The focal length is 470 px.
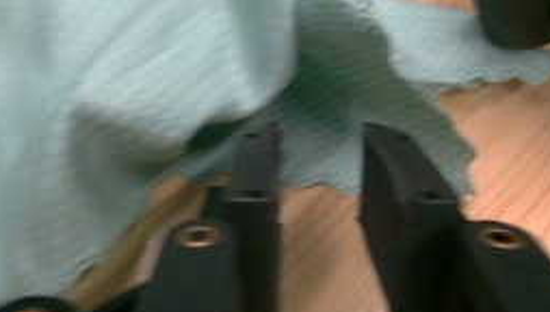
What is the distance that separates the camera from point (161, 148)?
0.103 m

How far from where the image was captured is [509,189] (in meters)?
0.134

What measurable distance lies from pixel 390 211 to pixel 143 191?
6.6cm

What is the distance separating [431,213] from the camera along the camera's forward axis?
0.240 feet

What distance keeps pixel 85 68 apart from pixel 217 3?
0.107ft

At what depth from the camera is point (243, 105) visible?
0.092m

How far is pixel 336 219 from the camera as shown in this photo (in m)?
0.126

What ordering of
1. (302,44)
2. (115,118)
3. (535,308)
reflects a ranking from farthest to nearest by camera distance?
(302,44) > (115,118) > (535,308)

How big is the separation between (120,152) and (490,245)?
75mm

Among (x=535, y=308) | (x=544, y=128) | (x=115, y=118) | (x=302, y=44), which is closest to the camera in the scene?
(x=535, y=308)

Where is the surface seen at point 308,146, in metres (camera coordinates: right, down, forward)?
(0.009, -0.003, 0.124)

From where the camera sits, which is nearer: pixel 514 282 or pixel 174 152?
pixel 514 282

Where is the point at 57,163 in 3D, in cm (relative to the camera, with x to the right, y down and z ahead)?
(-4.5, 0.2, 9.7)

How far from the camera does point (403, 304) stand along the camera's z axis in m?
0.078

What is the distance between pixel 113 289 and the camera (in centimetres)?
10.7

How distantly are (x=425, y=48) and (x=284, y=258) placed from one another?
3.25 inches

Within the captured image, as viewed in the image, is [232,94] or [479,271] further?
[232,94]

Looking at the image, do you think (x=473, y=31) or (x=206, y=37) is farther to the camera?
(x=473, y=31)

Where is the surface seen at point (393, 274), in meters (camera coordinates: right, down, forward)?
(0.020, 0.020, 0.080)

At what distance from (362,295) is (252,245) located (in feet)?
0.176

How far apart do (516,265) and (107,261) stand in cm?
8.8

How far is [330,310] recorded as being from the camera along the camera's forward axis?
0.380 ft

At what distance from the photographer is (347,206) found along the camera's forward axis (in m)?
0.128
